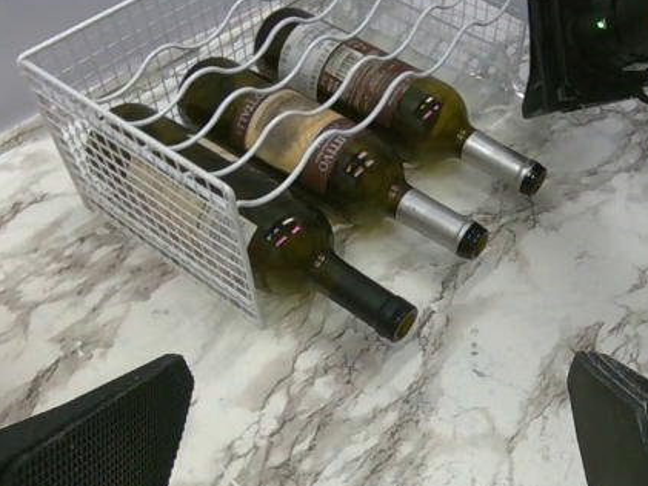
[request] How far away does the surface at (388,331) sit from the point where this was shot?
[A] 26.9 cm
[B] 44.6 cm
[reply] [B]
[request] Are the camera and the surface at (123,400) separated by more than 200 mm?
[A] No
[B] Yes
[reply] [A]
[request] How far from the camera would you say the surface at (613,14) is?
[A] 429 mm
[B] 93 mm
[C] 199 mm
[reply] [A]
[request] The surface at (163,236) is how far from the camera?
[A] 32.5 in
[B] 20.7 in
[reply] [B]
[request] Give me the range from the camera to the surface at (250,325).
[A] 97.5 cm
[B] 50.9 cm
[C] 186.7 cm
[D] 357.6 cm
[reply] [B]
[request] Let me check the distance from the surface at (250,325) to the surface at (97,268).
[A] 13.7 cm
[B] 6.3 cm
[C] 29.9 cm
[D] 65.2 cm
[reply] [A]
